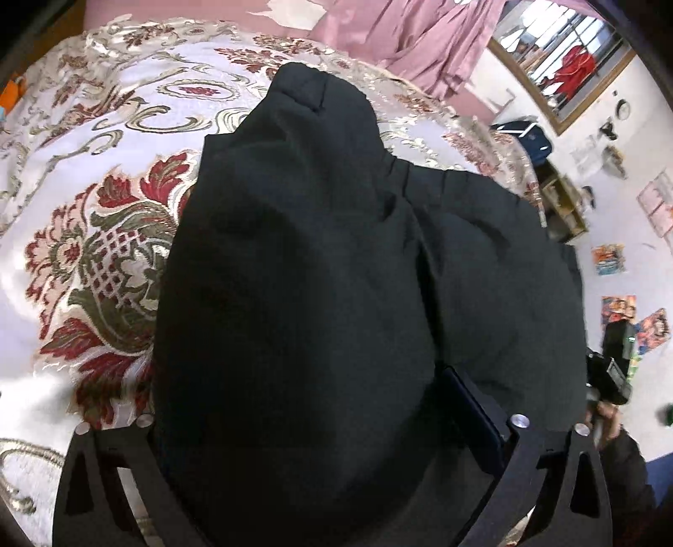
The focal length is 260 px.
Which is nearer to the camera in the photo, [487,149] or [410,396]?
[410,396]

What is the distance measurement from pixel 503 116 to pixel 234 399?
165.2 cm

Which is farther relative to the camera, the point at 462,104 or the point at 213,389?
the point at 462,104

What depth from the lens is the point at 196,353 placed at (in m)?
0.081

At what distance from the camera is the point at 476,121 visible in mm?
892

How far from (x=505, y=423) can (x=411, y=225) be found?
119mm

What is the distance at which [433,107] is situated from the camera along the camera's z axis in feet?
2.394

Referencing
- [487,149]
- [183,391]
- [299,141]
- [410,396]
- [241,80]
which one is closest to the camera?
[183,391]

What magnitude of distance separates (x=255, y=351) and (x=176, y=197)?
3.79 inches

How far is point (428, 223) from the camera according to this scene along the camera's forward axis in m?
0.154

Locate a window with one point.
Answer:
(564,63)

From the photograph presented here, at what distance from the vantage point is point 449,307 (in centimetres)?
12.9

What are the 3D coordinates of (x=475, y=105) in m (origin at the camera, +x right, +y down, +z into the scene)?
(0.738, -0.956, 0.911)

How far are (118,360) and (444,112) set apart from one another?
118.1cm

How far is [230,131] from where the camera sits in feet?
0.501

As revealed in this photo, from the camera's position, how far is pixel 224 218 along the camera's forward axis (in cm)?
10.2

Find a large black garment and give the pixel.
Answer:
(316, 261)

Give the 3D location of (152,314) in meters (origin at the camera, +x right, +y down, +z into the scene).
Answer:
(-0.076, 0.010, 0.091)

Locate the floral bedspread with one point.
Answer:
(84,252)

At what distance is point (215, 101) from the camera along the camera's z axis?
163mm
